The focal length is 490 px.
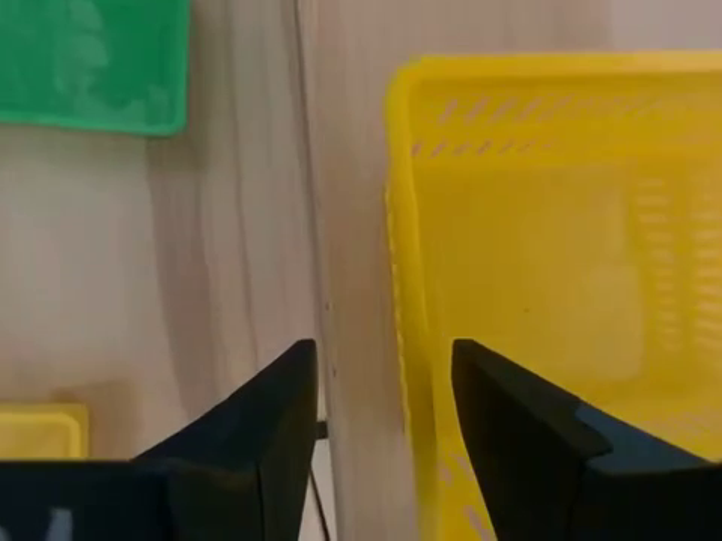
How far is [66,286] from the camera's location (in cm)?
26.8

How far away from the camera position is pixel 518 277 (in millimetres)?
171

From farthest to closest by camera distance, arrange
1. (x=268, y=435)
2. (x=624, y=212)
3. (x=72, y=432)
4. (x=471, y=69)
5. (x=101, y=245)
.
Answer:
1. (x=101, y=245)
2. (x=72, y=432)
3. (x=624, y=212)
4. (x=471, y=69)
5. (x=268, y=435)

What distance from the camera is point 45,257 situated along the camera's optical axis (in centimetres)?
26.6

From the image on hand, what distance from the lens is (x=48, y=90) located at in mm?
262

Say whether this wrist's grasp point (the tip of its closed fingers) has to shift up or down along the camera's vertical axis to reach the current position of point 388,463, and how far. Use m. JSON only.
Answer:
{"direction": "down", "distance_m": 0.044}

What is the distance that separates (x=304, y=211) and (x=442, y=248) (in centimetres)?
14.7

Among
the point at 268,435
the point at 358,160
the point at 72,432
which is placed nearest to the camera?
the point at 268,435

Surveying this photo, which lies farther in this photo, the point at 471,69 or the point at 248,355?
the point at 248,355

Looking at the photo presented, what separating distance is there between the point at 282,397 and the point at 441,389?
96 mm

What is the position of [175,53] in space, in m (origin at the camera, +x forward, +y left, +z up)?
(0.267, 0.103, 0.121)

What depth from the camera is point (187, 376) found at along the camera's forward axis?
0.285 metres

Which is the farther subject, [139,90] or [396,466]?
[139,90]

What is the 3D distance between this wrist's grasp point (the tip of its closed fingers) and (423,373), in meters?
0.012

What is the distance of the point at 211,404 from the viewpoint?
28.8cm

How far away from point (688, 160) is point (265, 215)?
0.684ft

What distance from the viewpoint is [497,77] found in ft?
0.344

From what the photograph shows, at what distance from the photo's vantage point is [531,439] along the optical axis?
7.1 cm

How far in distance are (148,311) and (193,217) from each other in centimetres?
6.1

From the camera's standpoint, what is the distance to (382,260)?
15.4 centimetres

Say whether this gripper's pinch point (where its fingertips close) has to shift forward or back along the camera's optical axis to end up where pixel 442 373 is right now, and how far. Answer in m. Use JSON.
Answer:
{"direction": "forward", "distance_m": 0.055}

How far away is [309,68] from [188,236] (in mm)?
165

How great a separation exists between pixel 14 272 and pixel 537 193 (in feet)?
0.892

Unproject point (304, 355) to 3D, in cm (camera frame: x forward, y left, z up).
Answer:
(9.5, 1.1, -1.7)

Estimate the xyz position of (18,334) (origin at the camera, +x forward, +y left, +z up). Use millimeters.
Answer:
(264, 192, -36)

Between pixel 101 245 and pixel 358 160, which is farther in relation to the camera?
pixel 101 245

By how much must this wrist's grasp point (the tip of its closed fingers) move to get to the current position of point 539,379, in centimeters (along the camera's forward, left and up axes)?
(-2.6, -2.4, 0.1)
